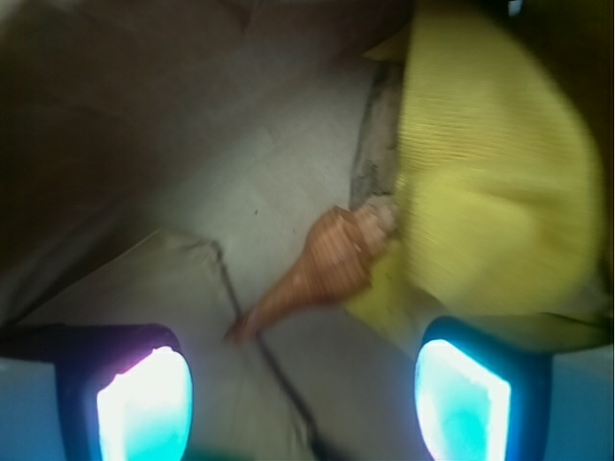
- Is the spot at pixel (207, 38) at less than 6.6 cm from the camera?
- no
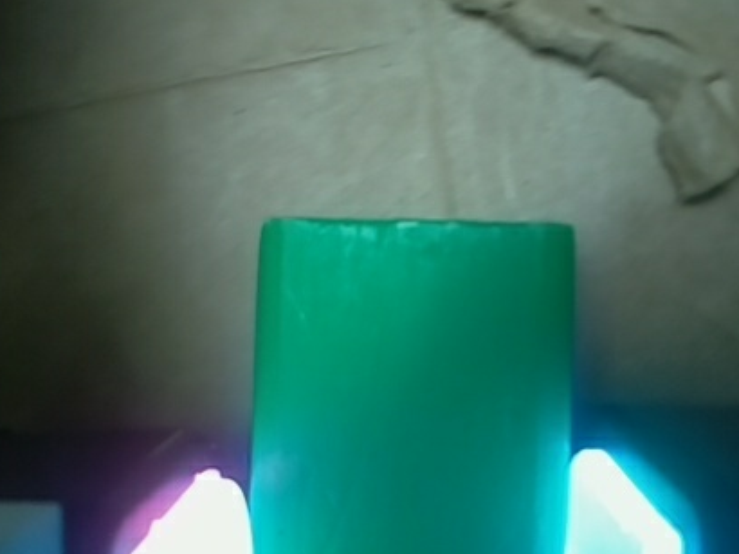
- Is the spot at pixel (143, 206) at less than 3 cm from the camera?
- no
